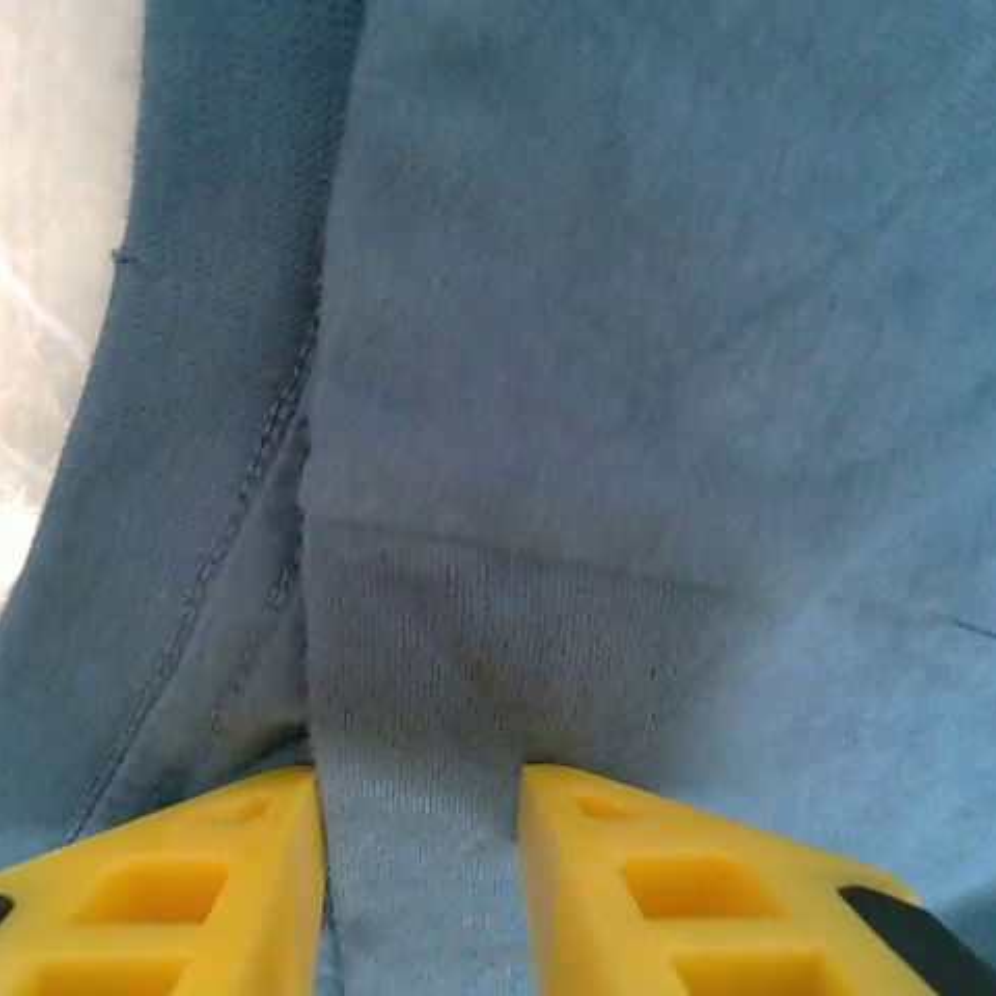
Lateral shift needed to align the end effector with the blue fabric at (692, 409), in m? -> Right: 0.026 metres
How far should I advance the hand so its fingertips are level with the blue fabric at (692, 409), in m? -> 0.006 metres
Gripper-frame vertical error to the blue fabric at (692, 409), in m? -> Up: 0.046 metres
